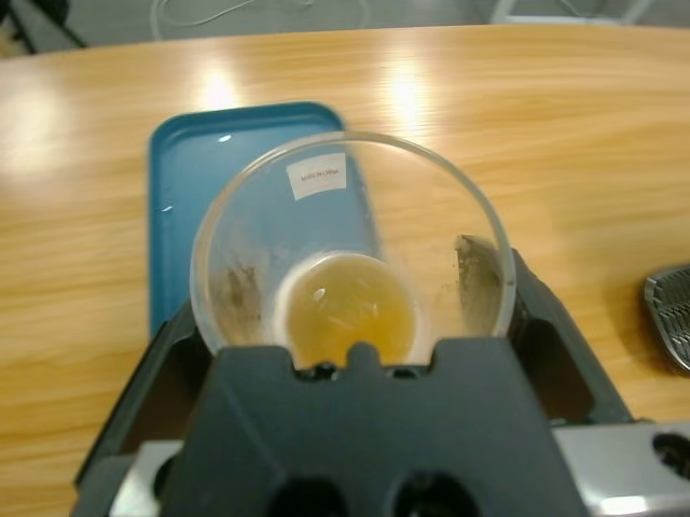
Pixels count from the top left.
<question>How far is pixel (79, 444) from me, looking through this camera? Give it in centimetres. No need to be exact.</question>
<answer>20 cm</answer>
<question>how far away is pixel (553, 74) from the camera in this shot
Give it in centimetres. No need to be exact.</question>
<answer>34 cm</answer>
<question>Could you work out the distance between pixel (625, 87) and pixel (397, 401)? Give it in centimetres. No need to be exact.</question>
<answer>48 cm</answer>
